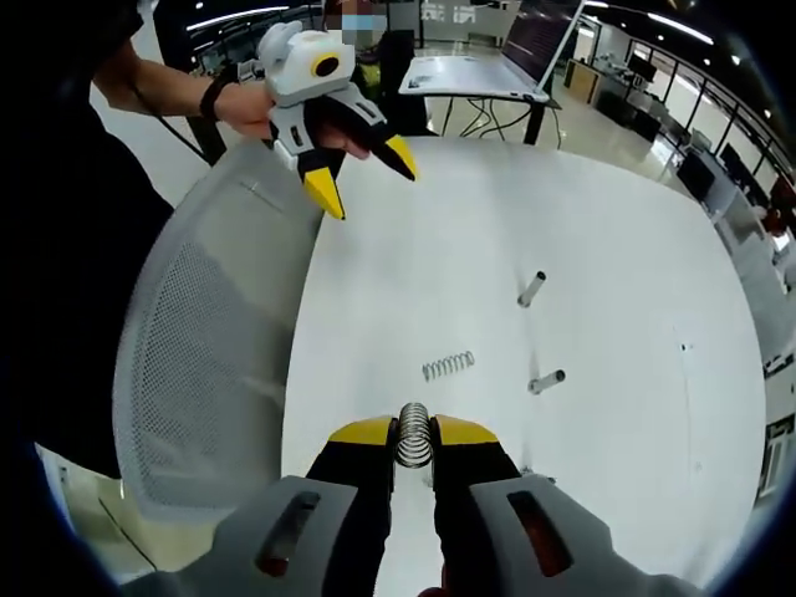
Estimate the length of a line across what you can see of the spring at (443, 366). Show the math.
Real size ≈ 5.7 cm
Edge pixels: (423, 373), (473, 356)
Size in pixels = √((473 − 423)² + (373 − 356)²) = 53 px
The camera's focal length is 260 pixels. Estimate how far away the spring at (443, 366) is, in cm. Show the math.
Distance = focal length × real size ÷ size in pixels = 260 × 5.7 ÷ 53 = 28.0 cm
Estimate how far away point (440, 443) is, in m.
0.086
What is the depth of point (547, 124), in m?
2.037
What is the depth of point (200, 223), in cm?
22.2
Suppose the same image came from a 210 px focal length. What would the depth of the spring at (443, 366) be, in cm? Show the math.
Distance = focal length × real size ÷ size in pixels = 210 × 5.7 ÷ 53 = 22.6 cm
